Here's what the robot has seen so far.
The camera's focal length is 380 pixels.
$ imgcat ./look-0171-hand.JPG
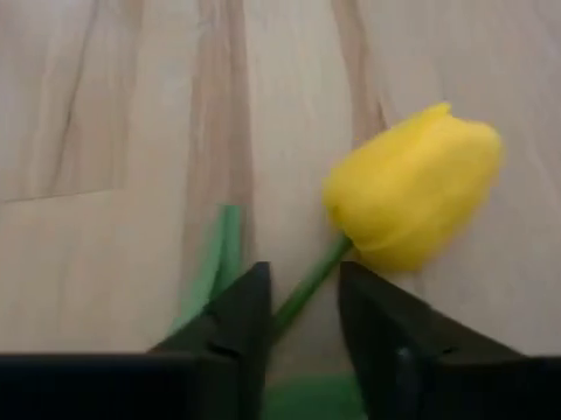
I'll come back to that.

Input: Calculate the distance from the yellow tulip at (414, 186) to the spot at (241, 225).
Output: approx. 4.5 cm
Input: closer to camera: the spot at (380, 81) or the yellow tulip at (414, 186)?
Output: the yellow tulip at (414, 186)
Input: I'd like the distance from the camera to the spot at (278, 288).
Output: approx. 9.5 cm
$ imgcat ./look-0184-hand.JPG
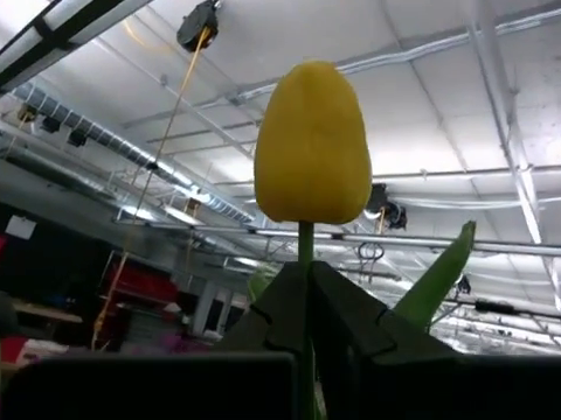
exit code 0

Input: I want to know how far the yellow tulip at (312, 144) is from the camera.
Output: approx. 10.0 cm
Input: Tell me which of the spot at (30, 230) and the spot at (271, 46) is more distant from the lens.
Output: the spot at (30, 230)
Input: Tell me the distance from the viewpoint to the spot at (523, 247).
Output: approx. 303.4 cm
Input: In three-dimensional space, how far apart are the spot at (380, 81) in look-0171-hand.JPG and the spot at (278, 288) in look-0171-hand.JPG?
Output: approx. 7.1 cm
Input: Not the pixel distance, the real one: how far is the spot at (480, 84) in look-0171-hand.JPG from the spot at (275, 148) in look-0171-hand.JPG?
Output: approx. 6.4 cm
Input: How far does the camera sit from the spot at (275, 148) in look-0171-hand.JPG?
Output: approx. 11.0 cm
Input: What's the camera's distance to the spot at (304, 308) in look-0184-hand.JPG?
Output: approx. 7.6 cm
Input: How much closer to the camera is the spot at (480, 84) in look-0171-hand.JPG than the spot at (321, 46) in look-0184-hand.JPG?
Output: 242.3 cm
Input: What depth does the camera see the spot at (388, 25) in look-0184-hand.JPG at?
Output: approx. 230.1 cm
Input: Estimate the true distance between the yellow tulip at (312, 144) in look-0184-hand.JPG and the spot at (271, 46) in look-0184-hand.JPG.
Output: approx. 274.9 cm
